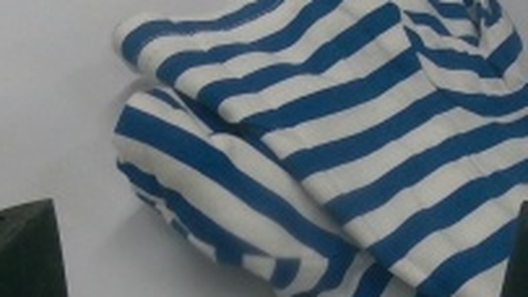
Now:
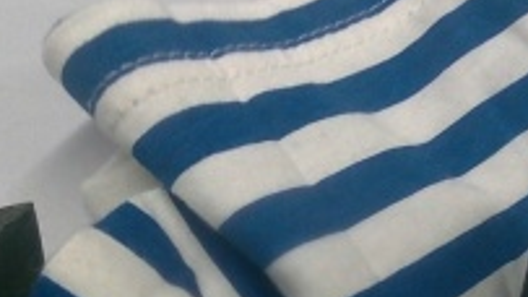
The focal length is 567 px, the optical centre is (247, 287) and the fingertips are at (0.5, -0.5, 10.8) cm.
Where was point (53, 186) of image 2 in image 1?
[115, 115]
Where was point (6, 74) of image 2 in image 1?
[87, 64]
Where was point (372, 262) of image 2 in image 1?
[268, 101]
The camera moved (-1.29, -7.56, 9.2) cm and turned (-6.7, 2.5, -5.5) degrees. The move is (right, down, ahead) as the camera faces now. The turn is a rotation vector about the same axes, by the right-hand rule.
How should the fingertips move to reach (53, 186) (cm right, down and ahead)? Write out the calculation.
Match in image 1: (115, 115)
Lens distortion: small
Corrected for the turn = (115, 115) rotated by (6.7, -2.5, 5.5) degrees = (103, 23)
Parallax in y = 23 - 186 = -163 px
Pixels from centre = 23 - 287 = -264 px
Depth = (focal length * move down - pixels from centre * move ahead) / parallax = (567 * (-7.56) - (-264) * 9.2) / (-163) = (-4286.52 - (-2428.8)) / (-163) = -1857.72 / (-163) = 11.4 cm
Right of the camera = (x - centre x) * depth / focal length = (53 - 247) * 11.4 / 567 = -3.9 cm
Down from the camera = (y - centre y) * depth / focal length = (186 - 287) * 11.4 / 567 = -2.0 cm
From the fingertips = (right, down, depth) - fingertips = (-3.9, -2.0, 11.4) - (0.5, -0.5, 10.8) = (-4.4, -1.5, 0.6) cm
Between the fingers? maybe
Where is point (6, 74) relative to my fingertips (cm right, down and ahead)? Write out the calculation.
Match in image 1: (87, 64)
Lens distortion: small
Corrected for the turn = (87, 64) rotated by (6.7, -2.5, 5.5) degrees = (77, -37)
Parallax in y = -37 - 74 = -111 px
Pixels from centre = -37 - 287 = -324 px
Depth = (focal length * move down - pixels from centre * move ahead) / parallax = (567 * (-7.56) - (-324) * 9.2) / (-111) = (-4286.52 - (-2980.8)) / (-111) = -1305.72 / (-111) = 11.8 cm
Right of the camera = (x - centre x) * depth / focal length = (6 - 247) * 11.8 / 567 = -5.0 cm
Down from the camera = (y - centre y) * depth / focal length = (74 - 287) * 11.8 / 567 = -4.4 cm
From the fingertips = (right, down, depth) - fingertips = (-5.0, -4.4, 11.8) - (0.5, -0.5, 10.8) = (-5.5, -3.9, 1.0) cm
Between the fingers? no
